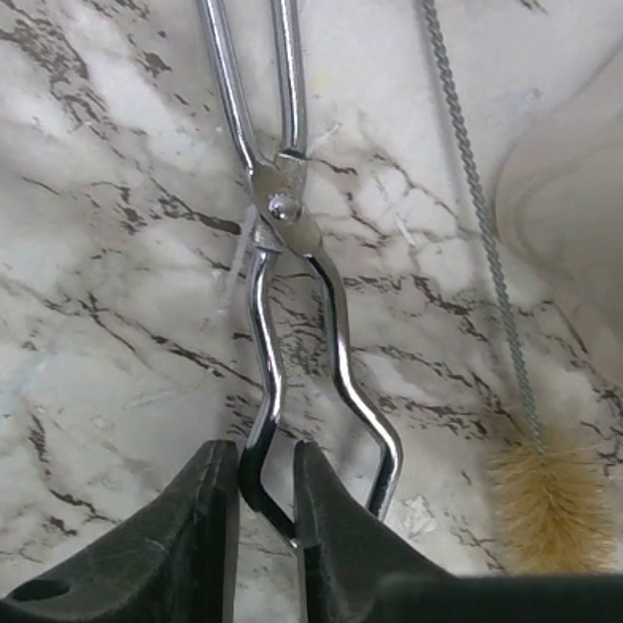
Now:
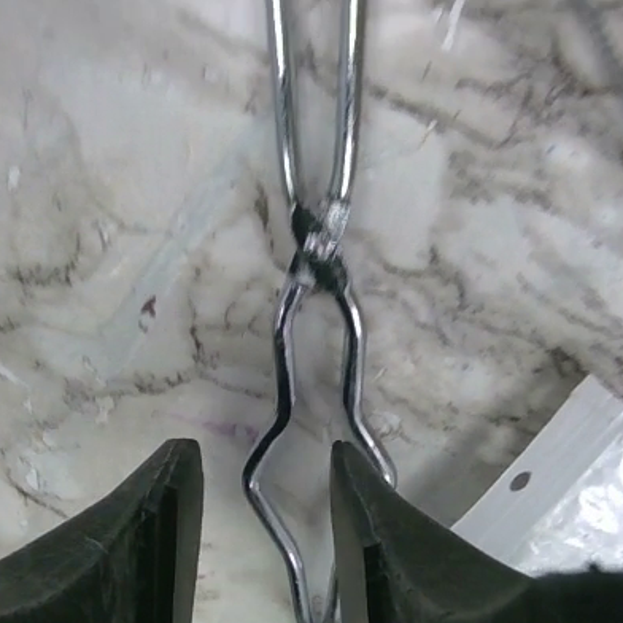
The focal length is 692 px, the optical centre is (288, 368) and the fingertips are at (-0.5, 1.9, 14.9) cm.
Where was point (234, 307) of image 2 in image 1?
[4, 534]
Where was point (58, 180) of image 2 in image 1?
out of view
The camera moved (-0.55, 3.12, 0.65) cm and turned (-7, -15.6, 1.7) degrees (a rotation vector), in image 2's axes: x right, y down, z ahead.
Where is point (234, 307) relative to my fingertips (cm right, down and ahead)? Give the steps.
Same point in image 1: (4, 534)
Lens distortion: small
Corrected for the turn = (4, 534) rotated by (7, 15.6, -1.7) degrees = (214, 443)
Parallax in y = 443 − 307 = 136 px
Pixels from centre = 443 − 368 = 75 px
Depth = (focal length × move down − pixels from centre × move ahead) / parallax = (692 × 3.12 − 75 × 0.65) / 136 = (2159.04 − 48.75) / 136 = 2110.29 / 136 = 15.5 cm
Right of the camera = (x − centre x) × depth / focal length = (234 − 288) × 15.5 / 692 = -1.2 cm
Down from the camera = (y − centre y) × depth / focal length = (307 − 368) × 15.5 / 692 = -1.4 cm
From the fingertips = (right, down, depth) − fingertips = (-1.2, -1.4, 15.5) − (-0.5, 1.9, 14.9) = (-0.7, -3.3, 0.6) cm
Between the fingers? no
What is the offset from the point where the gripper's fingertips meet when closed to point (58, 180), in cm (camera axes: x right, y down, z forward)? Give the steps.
Same point in image 1: out of view, so can't triangulate
Depth by eye ≈ 14.5 cm
Right of the camera = (x − centre x) × depth / focal length = (58 − 288) × 14.5 / 692 = -4.8 cm
Down from the camera = (y − centre y) × depth / focal length = (180 − 368) × 14.5 / 692 = -3.9 cm
From the fingertips = (right, down, depth) − fingertips = (-4.8, -3.9, 14.5) − (-0.5, 1.9, 14.9) = (-4.3, -5.8, -0.4) cm
Between the fingers? no
